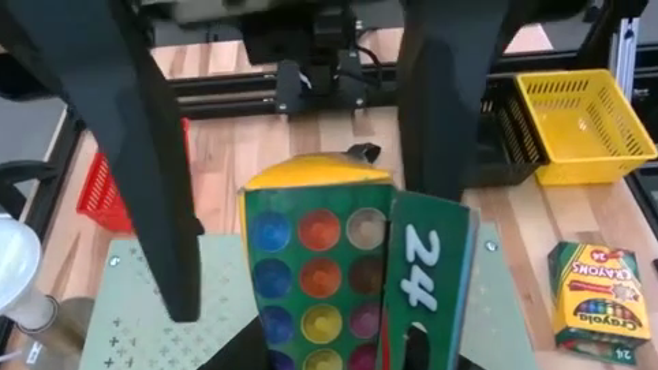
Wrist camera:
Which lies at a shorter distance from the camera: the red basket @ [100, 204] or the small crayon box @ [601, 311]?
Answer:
the small crayon box
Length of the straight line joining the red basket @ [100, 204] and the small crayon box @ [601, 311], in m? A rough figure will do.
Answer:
0.56 m
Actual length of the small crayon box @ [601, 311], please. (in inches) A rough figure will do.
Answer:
4 in
